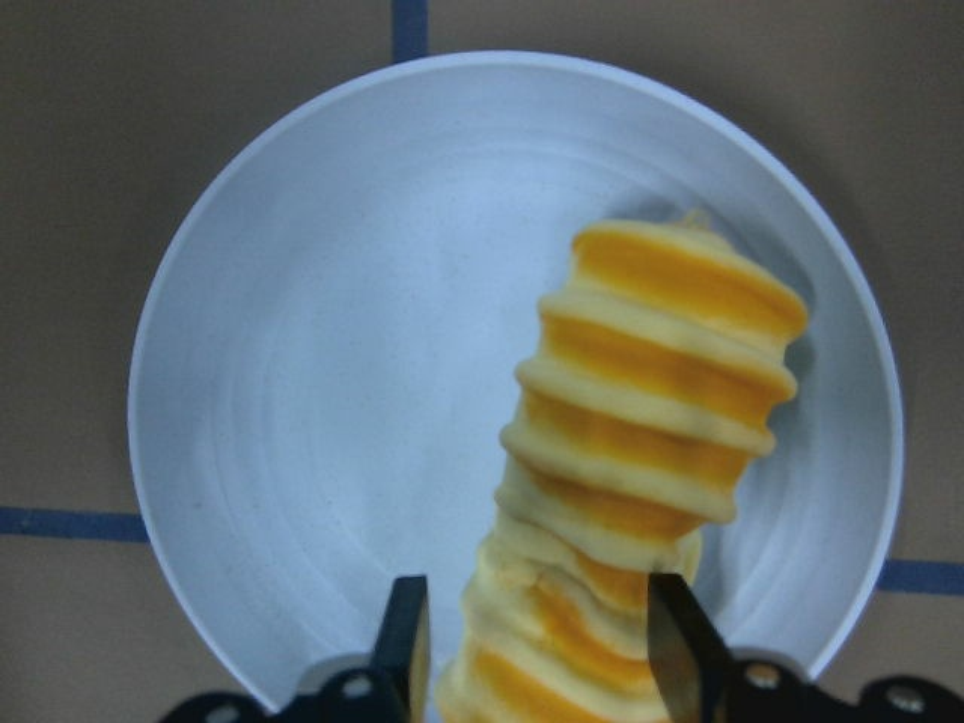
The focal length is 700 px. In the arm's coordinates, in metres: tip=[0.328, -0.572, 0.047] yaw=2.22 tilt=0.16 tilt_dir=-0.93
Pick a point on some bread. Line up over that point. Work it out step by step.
Bread: pixel (646, 407)
Where the gripper would land: (536, 613)
Gap right in the image ≈ 0.024 m
Gap up in the image ≈ 0.047 m
Image right, in the arm's axes = (cos(yaw), sin(yaw)) = (cos(2.22), sin(2.22)) = (-0.605, 0.797)
Image up, in the arm's axes = (-sin(yaw), cos(yaw)) = (-0.797, -0.605)
Move = gap right · image right + gap up · image up = 0.024 · (-0.605, 0.797) + 0.047 · (-0.797, -0.605) = (-0.052, -0.009) m
New position = tip + move = (0.328, -0.572) + (-0.052, -0.009) = (0.276, -0.581) m
Distance to move = √((-0.052)² + (-0.009)²) = 0.053 m
Already lined up (within 0.02 m)? 0.053 ≥ 0.02, so no
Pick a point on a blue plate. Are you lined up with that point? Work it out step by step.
Blue plate: pixel (332, 390)
Where the gripper would land: (536, 613)
Gap right in the image ≈ -0.065 m
Gap up in the image ≈ 0.044 m
Image right, in the arm's axes = (cos(yaw), sin(yaw)) = (cos(2.22), sin(2.22)) = (-0.605, 0.797)
Image up, in the arm's axes = (-sin(yaw), cos(yaw)) = (-0.797, -0.605)
Move = gap right · image right + gap up · image up = -0.065 · (-0.605, 0.797) + 0.044 · (-0.797, -0.605) = (0.004, -0.078) m
New position = tip + move = (0.328, -0.572) + (0.004, -0.078) = (0.332, -0.650) m
Distance to move = √(0.004² + (-0.078)²) = 0.078 m
Lined up (within 0.02 m)? 0.078 ≥ 0.02, so no
